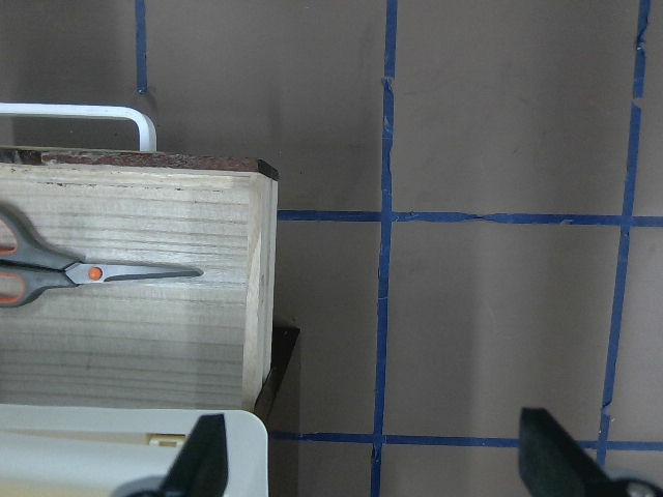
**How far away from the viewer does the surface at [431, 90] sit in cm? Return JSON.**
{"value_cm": 46.9}

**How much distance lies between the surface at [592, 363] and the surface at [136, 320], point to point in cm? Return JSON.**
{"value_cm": 44.5}

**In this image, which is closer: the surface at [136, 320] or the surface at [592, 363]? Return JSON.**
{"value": "surface at [136, 320]"}

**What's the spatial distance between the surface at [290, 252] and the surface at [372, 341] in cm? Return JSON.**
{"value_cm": 12.6}

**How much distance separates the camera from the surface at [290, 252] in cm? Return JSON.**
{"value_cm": 49.5}

